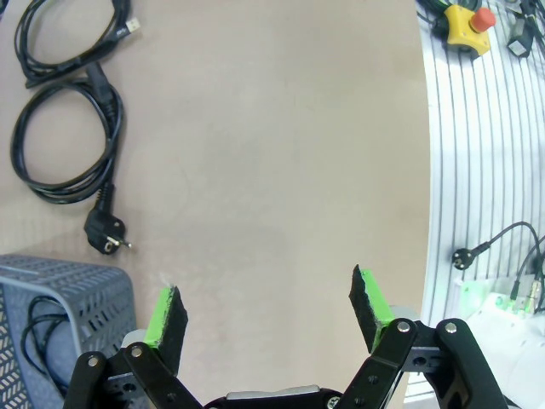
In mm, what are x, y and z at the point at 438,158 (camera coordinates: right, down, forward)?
(267, -81, 447)

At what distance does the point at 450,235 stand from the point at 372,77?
0.305 meters

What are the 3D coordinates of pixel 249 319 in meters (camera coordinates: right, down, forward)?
(-0.024, 0.110, 0.295)

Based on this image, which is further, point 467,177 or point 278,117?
point 467,177

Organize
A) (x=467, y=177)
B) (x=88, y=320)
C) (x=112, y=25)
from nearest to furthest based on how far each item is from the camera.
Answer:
(x=88, y=320), (x=112, y=25), (x=467, y=177)

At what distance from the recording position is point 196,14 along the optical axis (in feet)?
0.935

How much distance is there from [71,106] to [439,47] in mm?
575

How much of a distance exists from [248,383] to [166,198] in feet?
0.698

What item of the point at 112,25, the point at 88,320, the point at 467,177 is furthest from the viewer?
the point at 467,177

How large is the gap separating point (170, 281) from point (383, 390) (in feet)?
0.856

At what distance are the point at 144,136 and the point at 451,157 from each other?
0.454 m

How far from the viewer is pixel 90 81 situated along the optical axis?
25.3 centimetres

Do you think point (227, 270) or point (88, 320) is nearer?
point (88, 320)

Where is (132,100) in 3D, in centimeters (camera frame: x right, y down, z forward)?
(-14.6, -11.3, 28.4)

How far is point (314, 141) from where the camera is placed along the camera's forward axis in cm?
29.4

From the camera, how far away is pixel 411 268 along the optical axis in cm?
30.1

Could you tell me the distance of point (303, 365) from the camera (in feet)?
0.978

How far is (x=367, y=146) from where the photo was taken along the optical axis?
29.6 centimetres

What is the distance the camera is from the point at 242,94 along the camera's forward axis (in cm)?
29.0

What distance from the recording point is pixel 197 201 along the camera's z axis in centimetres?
29.0

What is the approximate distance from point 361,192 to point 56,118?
0.345 metres

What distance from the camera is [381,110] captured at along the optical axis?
0.972ft
